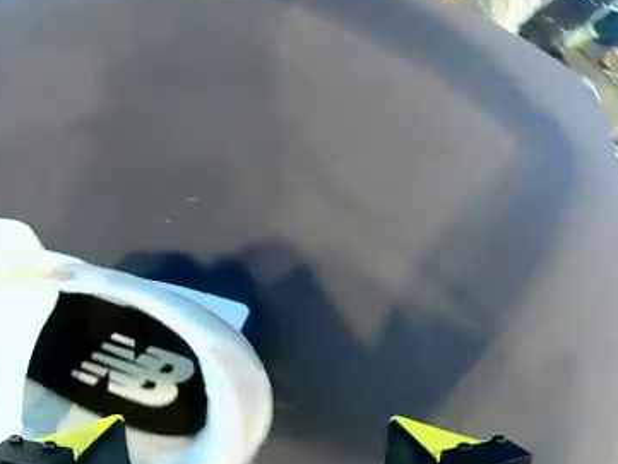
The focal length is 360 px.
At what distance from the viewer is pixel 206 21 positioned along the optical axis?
0.823ft

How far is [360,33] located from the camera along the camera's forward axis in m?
0.29

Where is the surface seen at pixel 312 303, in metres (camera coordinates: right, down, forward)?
(0.002, 0.046, 0.228)

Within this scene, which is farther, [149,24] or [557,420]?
[557,420]

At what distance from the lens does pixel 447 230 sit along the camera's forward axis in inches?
10.78

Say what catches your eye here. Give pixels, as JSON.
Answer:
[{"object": "dark insole", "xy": [124, 374]}]

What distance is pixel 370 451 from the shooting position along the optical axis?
21.9 cm

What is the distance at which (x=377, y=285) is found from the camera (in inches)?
9.63

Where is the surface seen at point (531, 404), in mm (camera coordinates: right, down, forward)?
(225, 155, 275)

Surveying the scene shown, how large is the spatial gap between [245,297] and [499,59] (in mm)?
401

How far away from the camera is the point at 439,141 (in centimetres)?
29.1

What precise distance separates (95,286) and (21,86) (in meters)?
0.21

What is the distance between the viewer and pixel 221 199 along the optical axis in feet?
0.73

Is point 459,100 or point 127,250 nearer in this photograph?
point 127,250

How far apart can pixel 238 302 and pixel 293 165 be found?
9.9 cm

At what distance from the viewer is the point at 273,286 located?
22.2 centimetres

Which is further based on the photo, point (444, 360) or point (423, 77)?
point (423, 77)

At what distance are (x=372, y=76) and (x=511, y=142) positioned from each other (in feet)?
0.54
